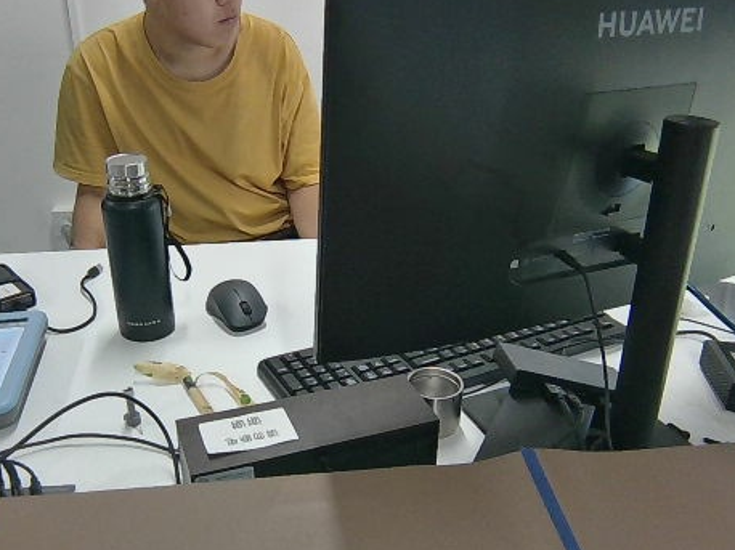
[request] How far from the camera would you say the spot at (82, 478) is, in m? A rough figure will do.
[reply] 0.68 m
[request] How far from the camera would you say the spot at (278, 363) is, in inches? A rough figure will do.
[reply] 33 in
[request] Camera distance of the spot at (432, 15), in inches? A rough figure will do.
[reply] 21 in
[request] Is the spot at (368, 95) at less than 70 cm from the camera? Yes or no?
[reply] yes
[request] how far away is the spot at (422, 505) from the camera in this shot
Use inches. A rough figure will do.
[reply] 21 in
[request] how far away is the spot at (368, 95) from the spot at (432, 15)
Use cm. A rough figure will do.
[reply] 7 cm
